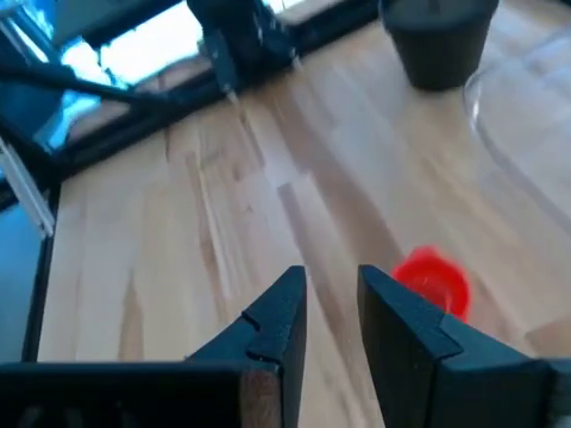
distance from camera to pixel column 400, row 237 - 35.9 cm
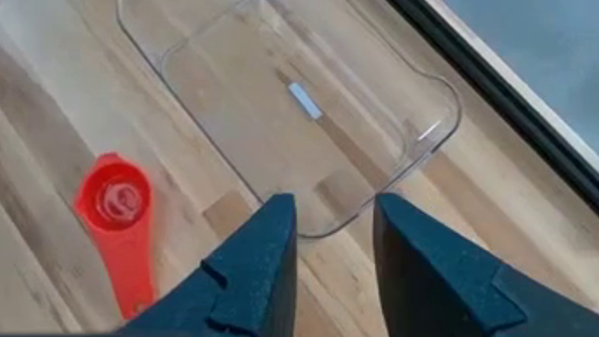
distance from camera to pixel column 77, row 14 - 54.5 cm
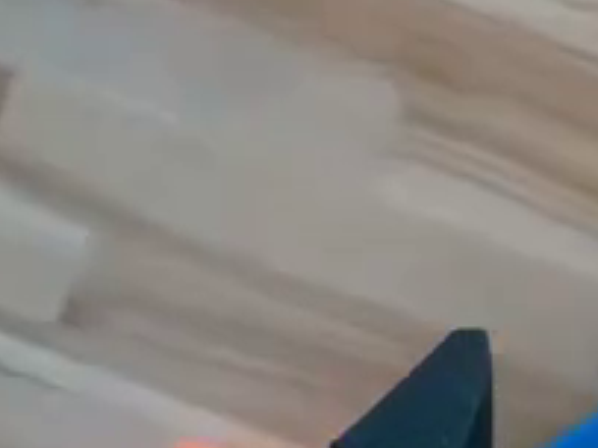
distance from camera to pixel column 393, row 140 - 34.1 cm
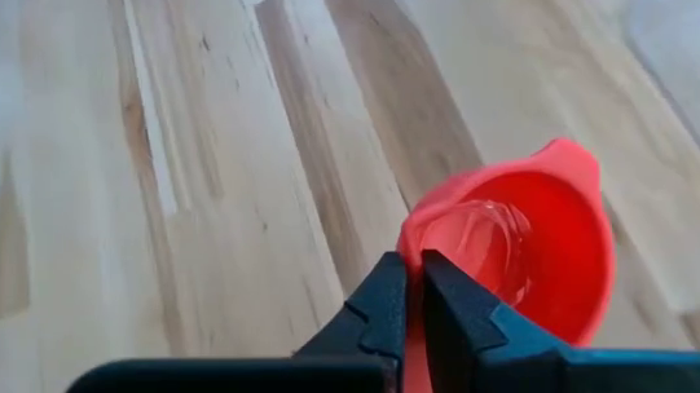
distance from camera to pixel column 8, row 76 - 31.7 cm
